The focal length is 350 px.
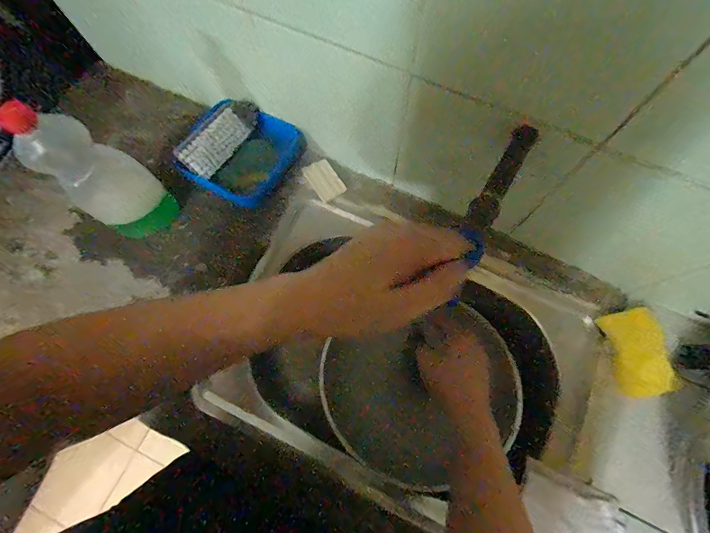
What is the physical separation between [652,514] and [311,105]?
71.1 cm

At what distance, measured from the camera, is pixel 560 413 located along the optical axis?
49.2 cm

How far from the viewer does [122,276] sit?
0.552 m

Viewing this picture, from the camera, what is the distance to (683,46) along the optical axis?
1.530ft

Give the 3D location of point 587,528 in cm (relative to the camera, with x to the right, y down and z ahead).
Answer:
(28.5, 32.2, 43.5)

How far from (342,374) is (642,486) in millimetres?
409

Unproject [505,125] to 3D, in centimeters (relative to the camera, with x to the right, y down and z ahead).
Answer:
(20.7, -19.3, 48.6)

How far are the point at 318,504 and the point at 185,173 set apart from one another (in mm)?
492

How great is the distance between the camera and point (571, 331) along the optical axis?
52.0cm

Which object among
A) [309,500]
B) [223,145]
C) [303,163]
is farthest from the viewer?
[303,163]

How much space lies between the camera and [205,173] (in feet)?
1.745

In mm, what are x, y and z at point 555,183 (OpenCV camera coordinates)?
(293, -121, 517)

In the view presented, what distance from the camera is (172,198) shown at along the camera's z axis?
21.08 inches

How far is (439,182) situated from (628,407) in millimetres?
403

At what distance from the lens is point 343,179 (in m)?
0.587

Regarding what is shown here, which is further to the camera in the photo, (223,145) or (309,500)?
(223,145)

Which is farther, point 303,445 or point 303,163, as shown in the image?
point 303,163

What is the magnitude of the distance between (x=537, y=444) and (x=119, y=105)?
31.72 inches

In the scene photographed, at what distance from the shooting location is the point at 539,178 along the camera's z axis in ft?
1.692

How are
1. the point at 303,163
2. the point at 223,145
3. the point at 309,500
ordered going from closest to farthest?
the point at 309,500 → the point at 223,145 → the point at 303,163

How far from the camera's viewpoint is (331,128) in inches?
22.25

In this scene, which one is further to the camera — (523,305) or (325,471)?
(523,305)

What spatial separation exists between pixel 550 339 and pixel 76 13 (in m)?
0.735
